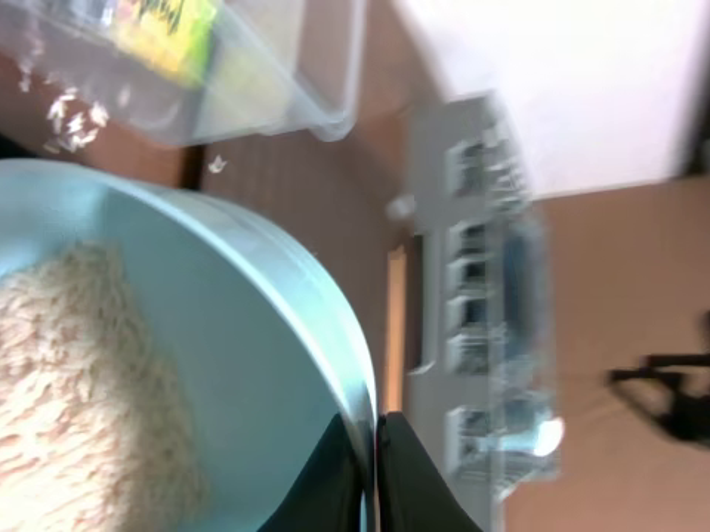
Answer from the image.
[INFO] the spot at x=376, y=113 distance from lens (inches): 19.7
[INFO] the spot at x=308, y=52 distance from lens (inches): 9.3
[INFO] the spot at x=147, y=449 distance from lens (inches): 5.2
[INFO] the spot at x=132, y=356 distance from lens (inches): 5.2
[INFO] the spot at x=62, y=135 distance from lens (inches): 7.9
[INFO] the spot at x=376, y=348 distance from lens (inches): 17.6
